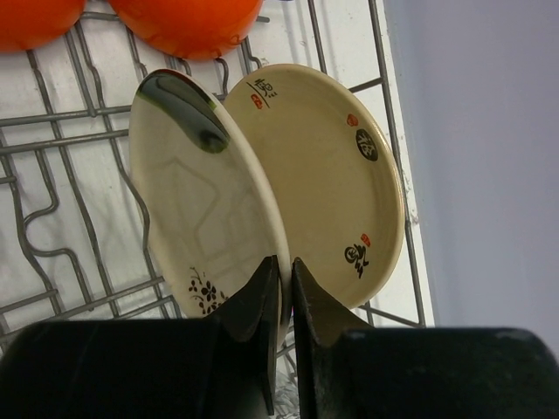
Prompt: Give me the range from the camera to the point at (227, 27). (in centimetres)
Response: 21.7 cm

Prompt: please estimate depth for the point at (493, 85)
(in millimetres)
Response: 330 mm

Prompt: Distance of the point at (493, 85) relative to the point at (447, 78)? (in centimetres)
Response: 4.7 cm

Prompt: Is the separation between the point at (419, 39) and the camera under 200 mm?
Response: no

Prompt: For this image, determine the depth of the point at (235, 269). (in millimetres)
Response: 188 mm

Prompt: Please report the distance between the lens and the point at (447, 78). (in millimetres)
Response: 362 mm

